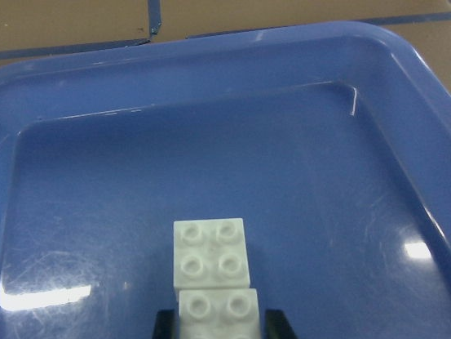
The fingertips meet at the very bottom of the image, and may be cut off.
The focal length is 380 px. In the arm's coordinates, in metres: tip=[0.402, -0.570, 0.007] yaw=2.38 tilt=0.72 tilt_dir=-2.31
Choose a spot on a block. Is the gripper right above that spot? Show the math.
Block: at (219, 330)
Spot straight below the gripper: (220, 335)
Offset right in the picture ≈ -0.001 m
Offset up in the picture ≈ -0.002 m
Picture right, in the arm's axes = (cos(yaw), sin(yaw)) = (cos(2.38), sin(2.38)) = (-0.724, 0.690)
Picture up, in the arm's axes = (-sin(yaw), cos(yaw)) = (-0.690, -0.724)
Move = offset right * picture right + offset up * picture up = -0.001 * (-0.724, 0.690) + (-0.002) * (-0.690, -0.724) = (0.002, 0.001) m
Target = tip + move = (0.402, -0.570) + (0.002, 0.001) = (0.404, -0.569) m
Distance to move = sqrt(0.002^2 + 0.001^2) = 0.002 m
Lined up (within 0.02 m)? 0.002 < 0.02, so yes
